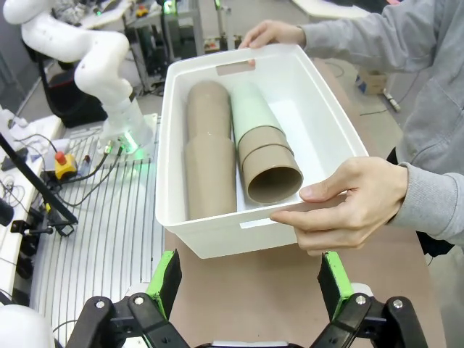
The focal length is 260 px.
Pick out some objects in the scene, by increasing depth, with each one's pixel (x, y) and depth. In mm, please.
- brown cup: [255, 160]; 355 mm
- brown cup: [210, 163]; 374 mm
- brown cup: [259, 137]; 377 mm
- light green cup: [250, 110]; 433 mm
- brown cup: [209, 112]; 437 mm
- red emergency stop button: [59, 156]; 804 mm
- black chair: [77, 96]; 1916 mm
- cardboard box: [368, 82]; 2091 mm

